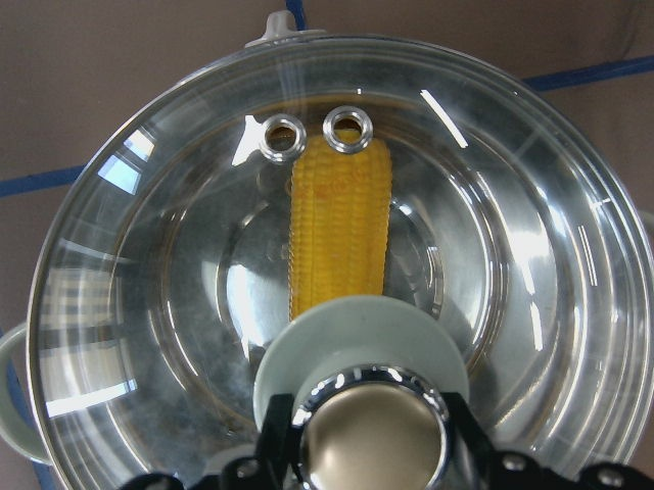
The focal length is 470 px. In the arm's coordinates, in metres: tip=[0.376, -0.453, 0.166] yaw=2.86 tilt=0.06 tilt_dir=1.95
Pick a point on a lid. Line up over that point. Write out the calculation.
Lid: at (518, 245)
Spot straight below the gripper: (365, 419)
Gap right in the image ≈ 0.084 m
Gap up in the image ≈ 0.046 m
Image right, in the arm's axes = (cos(yaw), sin(yaw)) = (cos(2.86), sin(2.86)) = (-0.961, 0.278)
Image up, in the arm's axes = (-sin(yaw), cos(yaw)) = (-0.278, -0.961)
Move = gap right × image right + gap up × image up = 0.084 × (-0.961, 0.278) + 0.046 × (-0.278, -0.961) = (-0.094, -0.021) m
Target = tip + move = (0.376, -0.453) + (-0.094, -0.021) = (0.282, -0.474) m
Length of the move = √((-0.094)² + (-0.021)²) = 0.096 m
Already lined up (within 0.02 m)? 0.096 ≥ 0.02, so no
